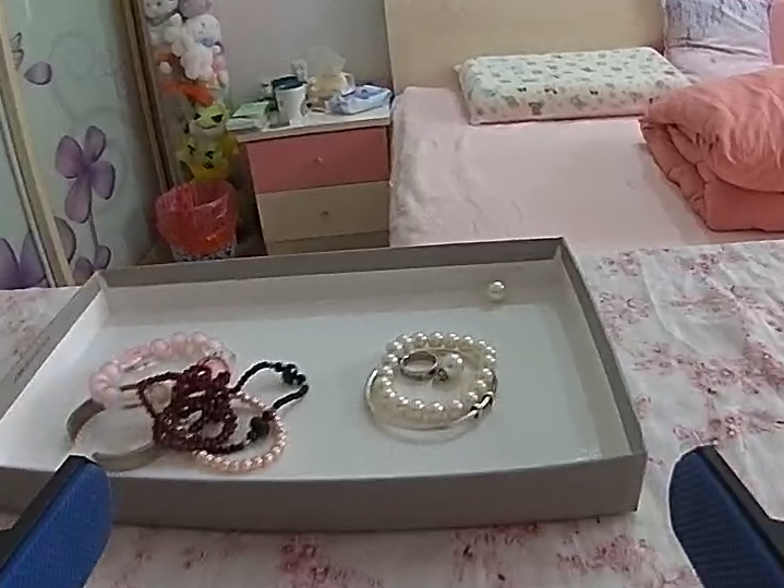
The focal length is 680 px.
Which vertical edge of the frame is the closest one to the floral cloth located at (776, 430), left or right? right
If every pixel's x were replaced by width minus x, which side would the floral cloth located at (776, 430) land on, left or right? left
